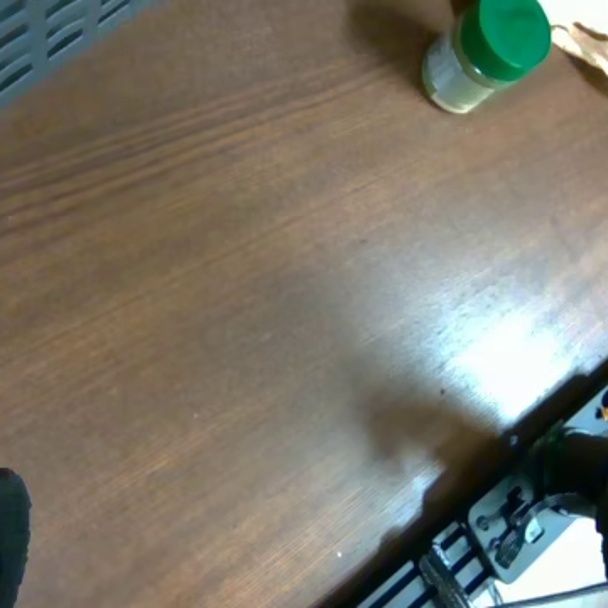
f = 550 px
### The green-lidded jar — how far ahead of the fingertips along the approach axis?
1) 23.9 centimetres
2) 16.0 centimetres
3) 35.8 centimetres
3

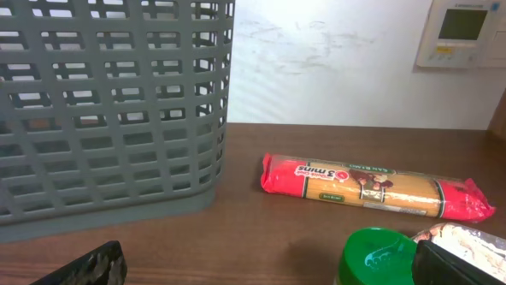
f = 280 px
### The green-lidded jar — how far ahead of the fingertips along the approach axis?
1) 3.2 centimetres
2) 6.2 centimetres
2

